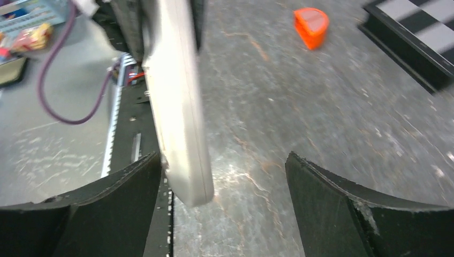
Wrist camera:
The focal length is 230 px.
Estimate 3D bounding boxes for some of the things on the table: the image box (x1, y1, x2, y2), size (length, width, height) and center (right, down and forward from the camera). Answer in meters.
orange plastic cup: [294, 8, 329, 50]; [0.063, 0.044, 0.032]; [0.138, -0.162, 0.377] m

